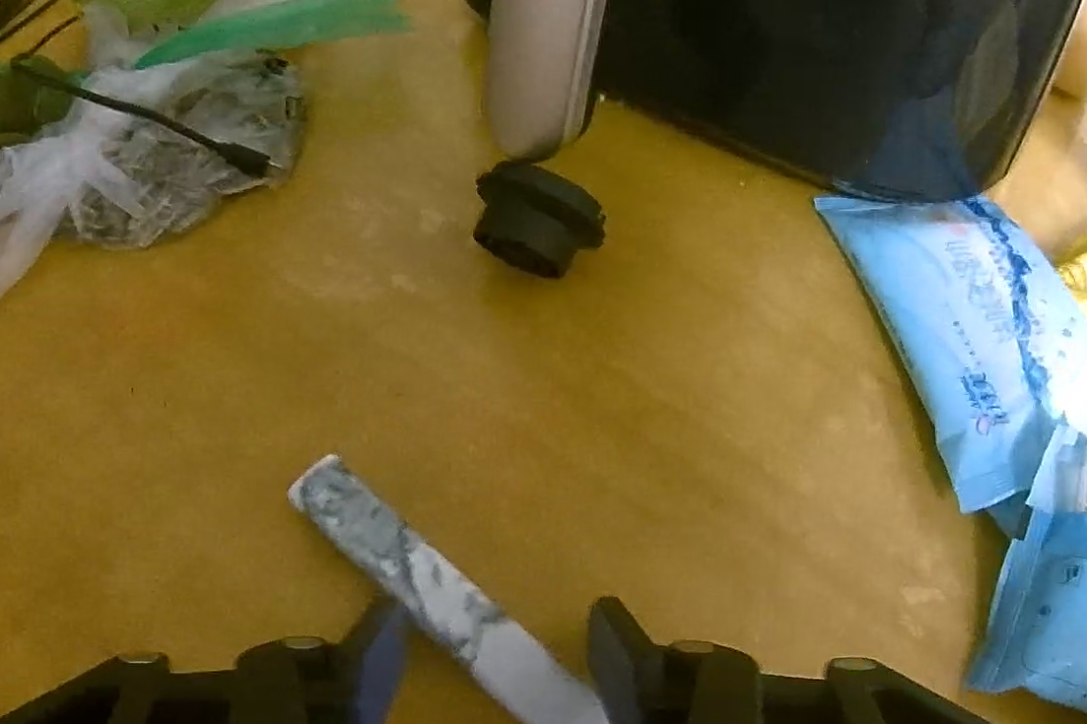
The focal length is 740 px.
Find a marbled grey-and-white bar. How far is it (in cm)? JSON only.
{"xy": [505, 658], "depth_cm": 15.5}
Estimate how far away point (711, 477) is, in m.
0.186
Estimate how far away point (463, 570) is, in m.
0.175
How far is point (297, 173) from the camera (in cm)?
24.6
